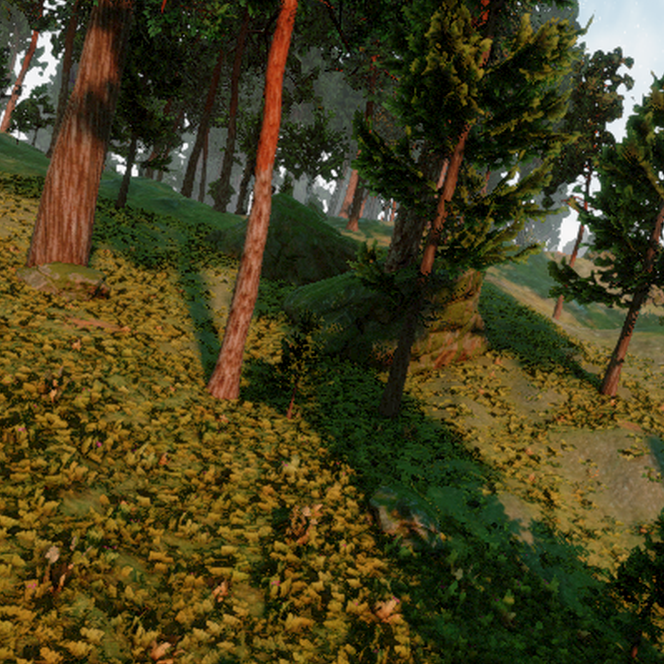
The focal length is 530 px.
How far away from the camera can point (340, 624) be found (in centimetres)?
894

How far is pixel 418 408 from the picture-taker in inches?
831

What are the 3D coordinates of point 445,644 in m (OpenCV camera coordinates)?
(2.10, 5.79, 9.22)

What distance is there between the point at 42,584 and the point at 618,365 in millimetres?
25262

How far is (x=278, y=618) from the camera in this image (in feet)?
28.0

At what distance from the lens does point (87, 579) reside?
8.09 metres

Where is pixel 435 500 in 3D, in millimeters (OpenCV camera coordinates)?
(3083, 4982, 15104)

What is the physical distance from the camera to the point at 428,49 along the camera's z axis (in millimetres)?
18972

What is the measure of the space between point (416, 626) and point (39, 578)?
6.31m

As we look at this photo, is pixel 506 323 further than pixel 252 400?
Yes

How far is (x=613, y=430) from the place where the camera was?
19.9 m

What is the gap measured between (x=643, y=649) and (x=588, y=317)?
5469 centimetres

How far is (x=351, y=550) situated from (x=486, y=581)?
3.40 m

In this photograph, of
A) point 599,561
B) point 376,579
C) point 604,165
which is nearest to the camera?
point 376,579

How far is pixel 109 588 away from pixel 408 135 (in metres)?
15.3

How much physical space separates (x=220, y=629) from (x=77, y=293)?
53.3ft

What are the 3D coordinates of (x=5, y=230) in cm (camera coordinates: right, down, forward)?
(-1475, -449, 2657)

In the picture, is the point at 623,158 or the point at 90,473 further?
the point at 623,158

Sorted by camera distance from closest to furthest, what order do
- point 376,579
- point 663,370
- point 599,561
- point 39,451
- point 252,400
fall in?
point 376,579 < point 39,451 < point 599,561 < point 252,400 < point 663,370

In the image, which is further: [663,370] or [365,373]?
[663,370]

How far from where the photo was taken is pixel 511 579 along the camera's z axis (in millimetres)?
11855

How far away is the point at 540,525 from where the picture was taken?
15141 millimetres

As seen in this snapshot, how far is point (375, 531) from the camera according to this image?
12.2 m
